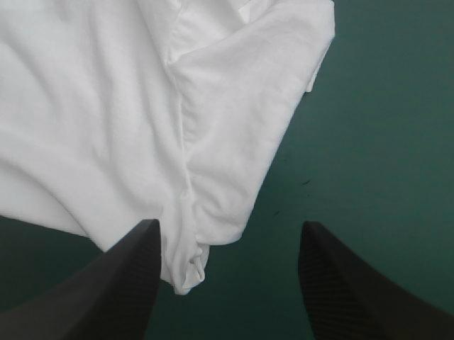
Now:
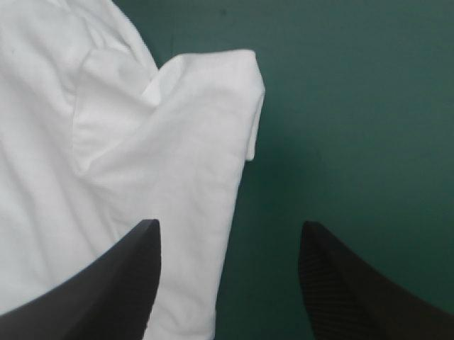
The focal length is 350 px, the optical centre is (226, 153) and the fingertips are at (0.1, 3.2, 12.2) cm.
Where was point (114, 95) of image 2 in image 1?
[215, 5]
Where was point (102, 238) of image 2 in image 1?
[167, 127]
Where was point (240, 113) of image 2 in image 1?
[313, 46]
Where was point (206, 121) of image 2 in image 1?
[283, 46]
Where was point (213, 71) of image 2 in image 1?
[300, 6]
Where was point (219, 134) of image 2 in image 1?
[292, 59]
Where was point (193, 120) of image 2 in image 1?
[272, 43]
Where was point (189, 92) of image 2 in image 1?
[276, 17]
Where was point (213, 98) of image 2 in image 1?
[294, 28]
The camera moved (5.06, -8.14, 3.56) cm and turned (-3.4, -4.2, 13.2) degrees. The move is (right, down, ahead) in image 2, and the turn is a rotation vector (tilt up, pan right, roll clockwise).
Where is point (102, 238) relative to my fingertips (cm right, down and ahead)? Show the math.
In image 1: (167, 127)
Lens distortion: small
Corrected for the turn = (167, 127) rotated by (3.4, 4.2, -13.2) degrees = (186, 118)
Parallax in y = 118 - 238 = -120 px
Pixels from centre = 118 - 153 = -35 px
Depth = (focal length · move down - pixels from centre · move ahead) / parallax = (350 · (-8.14) - (-35) · 3.56) / (-120) = (-2849 - (-124.6)) / (-120) = -2724.4 / (-120) = 22.7 cm
Right of the camera = (x - centre x) · depth / focal length = (102 - 226) · 22.7 / 350 = -8.0 cm
Down from the camera = (y - centre y) · depth / focal length = (238 - 153) · 22.7 / 350 = 5.5 cm
From the fingertips = (right, down, depth) - fingertips = (-8.0, 5.5, 22.7) - (0.1, 3.2, 12.2) = (-8.1, 2.3, 10.5) cm
Between the fingers? no
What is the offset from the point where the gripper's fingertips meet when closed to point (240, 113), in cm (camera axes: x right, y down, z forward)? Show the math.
In image 1: (313, 46)
Lens distortion: small
Corrected for the turn = (313, 46) rotated by (3.4, 4.2, -13.2) degrees = (312, 0)
Parallax in y = 0 - 113 = -113 px
Pixels from centre = 0 - 153 = -153 px
Depth = (focal length · move down - pixels from centre · move ahead) / parallax = (350 · (-8.14) - (-153) · 3.56) / (-113) = (-2849 - (-544.68)) / (-113) = -2304.32 / (-113) = 20.4 cm
Right of the camera = (x - centre x) · depth / focal length = (240 - 226) · 20.4 / 350 = 0.8 cm
Down from the camera = (y - centre y) · depth / focal length = (113 - 153) · 20.4 / 350 = -2.3 cm
From the fingertips = (right, down, depth) - fingertips = (0.8, -2.3, 20.4) - (0.1, 3.2, 12.2) = (0.7, -5.5, 8.2) cm
Between the fingers? no
